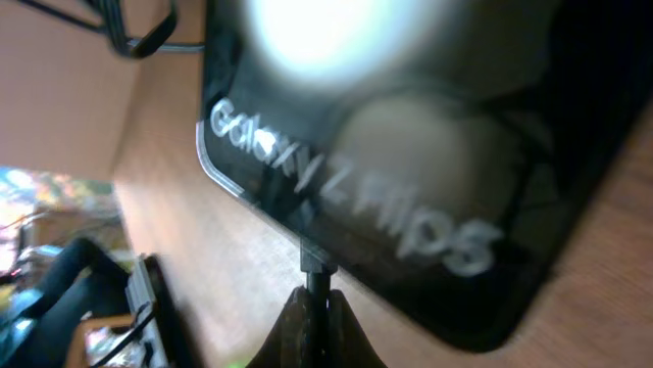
Input: Could you tell me how far apart the point at (561, 261) and the point at (367, 310) really are? Give it in inches. Roughly is fine.
Output: 4 inches
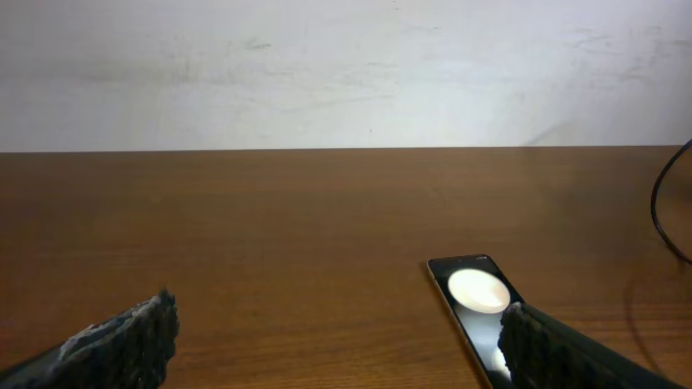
Input: Could you tell me how far apart the point at (157, 249) and the point at (356, 356) really are? Give it in inches. Roughly is fine.
Output: 9 inches
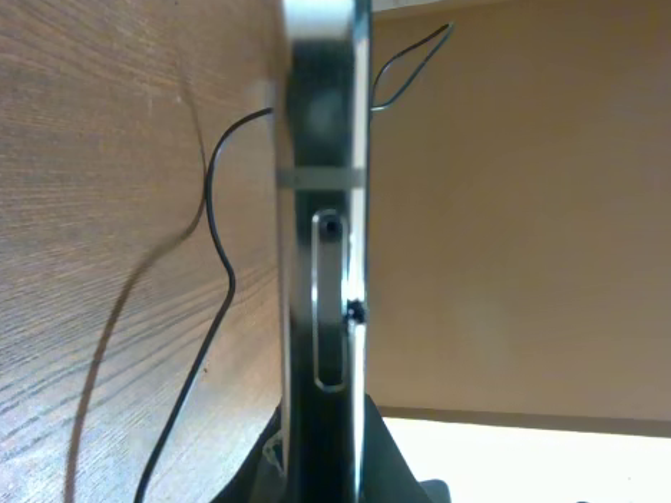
Input: Could you tell me how far apart the point at (12, 334) and the point at (240, 184) really are? Give it in inches. Roughly is fine.
Output: 11 inches
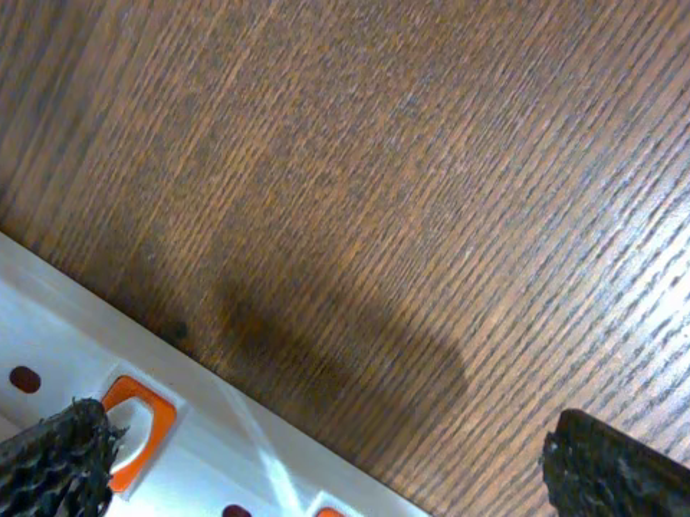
Input: Could you tell me how far apart the point at (204, 263) and the point at (16, 375) really are? Give it in inches. Roughly is fine.
Output: 2 inches
